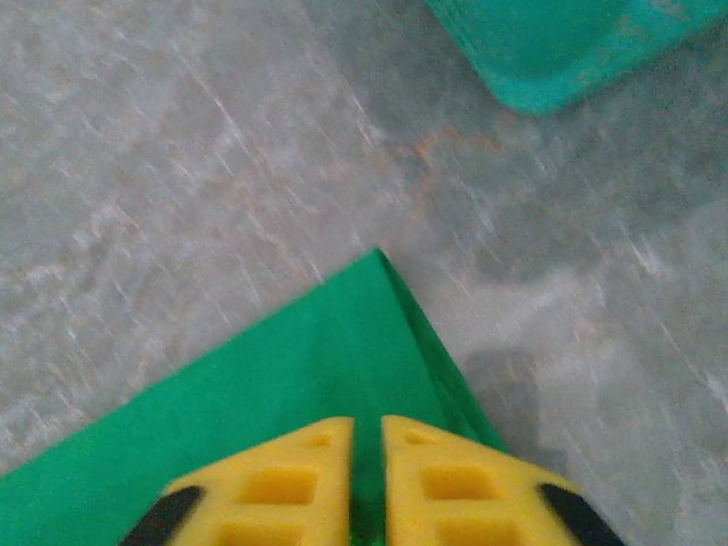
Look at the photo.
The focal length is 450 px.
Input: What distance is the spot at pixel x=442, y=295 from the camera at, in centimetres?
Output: Roughly 14.8 centimetres
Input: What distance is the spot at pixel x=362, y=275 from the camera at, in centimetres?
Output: Roughly 15.3 centimetres
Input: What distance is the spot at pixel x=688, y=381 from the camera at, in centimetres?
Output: Roughly 12.4 centimetres
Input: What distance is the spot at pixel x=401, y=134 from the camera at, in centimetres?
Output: Roughly 16.6 centimetres
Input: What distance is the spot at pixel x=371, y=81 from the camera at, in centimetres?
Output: Roughly 17.5 centimetres
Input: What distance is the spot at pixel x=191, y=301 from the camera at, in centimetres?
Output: Roughly 17.2 centimetres
